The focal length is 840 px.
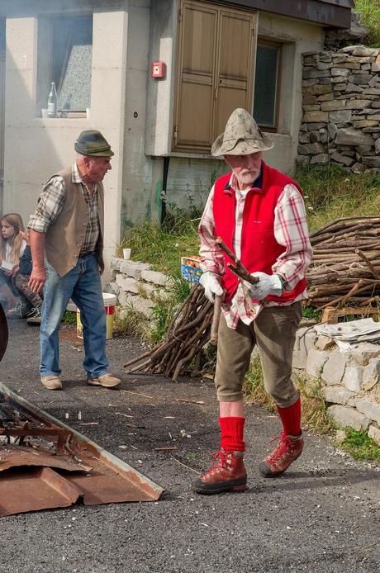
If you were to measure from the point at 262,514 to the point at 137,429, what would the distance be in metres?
1.73

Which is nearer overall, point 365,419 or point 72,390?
point 365,419

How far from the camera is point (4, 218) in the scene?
10008 millimetres

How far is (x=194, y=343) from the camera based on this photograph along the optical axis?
7617mm

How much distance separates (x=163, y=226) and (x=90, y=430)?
200 inches

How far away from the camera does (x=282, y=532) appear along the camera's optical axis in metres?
4.39

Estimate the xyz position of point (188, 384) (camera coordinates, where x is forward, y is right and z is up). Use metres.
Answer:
(7.53, -0.01, -0.87)

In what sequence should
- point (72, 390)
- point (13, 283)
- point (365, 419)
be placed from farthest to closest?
point (13, 283) > point (72, 390) > point (365, 419)

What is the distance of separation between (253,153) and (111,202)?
228 inches

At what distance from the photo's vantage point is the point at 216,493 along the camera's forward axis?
4.93 metres

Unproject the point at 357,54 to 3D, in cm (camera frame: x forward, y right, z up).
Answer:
(1188, 236, 328)

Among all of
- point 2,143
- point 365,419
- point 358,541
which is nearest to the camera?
point 358,541

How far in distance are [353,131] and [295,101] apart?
1035mm

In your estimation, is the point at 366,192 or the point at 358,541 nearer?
the point at 358,541

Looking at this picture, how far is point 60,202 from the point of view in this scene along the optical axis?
22.9ft

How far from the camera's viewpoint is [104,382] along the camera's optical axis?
7250 millimetres

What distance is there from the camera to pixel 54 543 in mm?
4117

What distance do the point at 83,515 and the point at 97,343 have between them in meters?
2.99

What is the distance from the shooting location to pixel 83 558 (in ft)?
13.0

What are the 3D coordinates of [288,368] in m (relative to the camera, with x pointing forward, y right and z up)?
(4.99, 0.58, -0.49)

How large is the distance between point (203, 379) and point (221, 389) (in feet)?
8.75

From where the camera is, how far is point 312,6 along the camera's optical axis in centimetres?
1195
